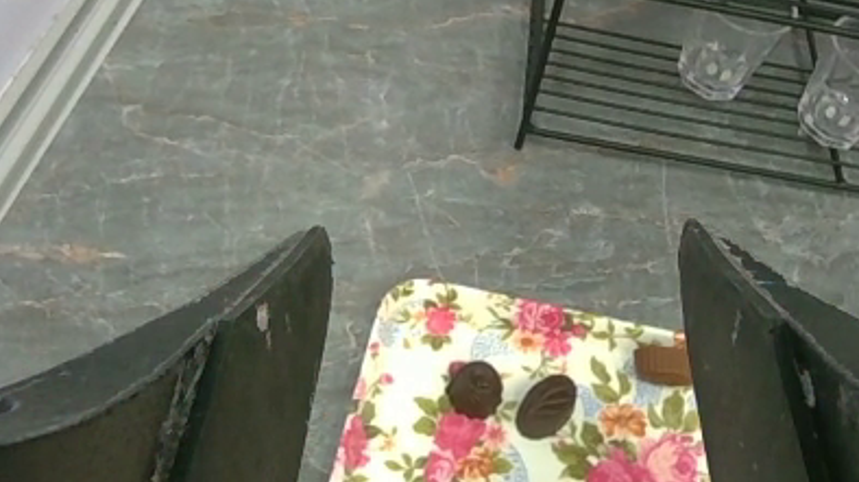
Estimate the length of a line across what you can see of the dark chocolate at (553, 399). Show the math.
Physical size ≈ 3.6 cm
Edges: (522, 431), (572, 381)
Size in pixels = √((572 − 522)² + (431 − 381)²) = 71 px
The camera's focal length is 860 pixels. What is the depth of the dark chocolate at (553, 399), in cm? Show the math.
Distance from the camera = focal length × physical size / size in pixels = 860 × 3.6 / 71 = 43.6 cm
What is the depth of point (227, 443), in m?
0.09
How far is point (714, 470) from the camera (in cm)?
12.6
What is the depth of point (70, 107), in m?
0.51
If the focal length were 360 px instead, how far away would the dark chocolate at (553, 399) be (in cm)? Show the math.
Distance from the camera = focal length × physical size / size in pixels = 360 × 3.6 / 71 = 18.3 cm
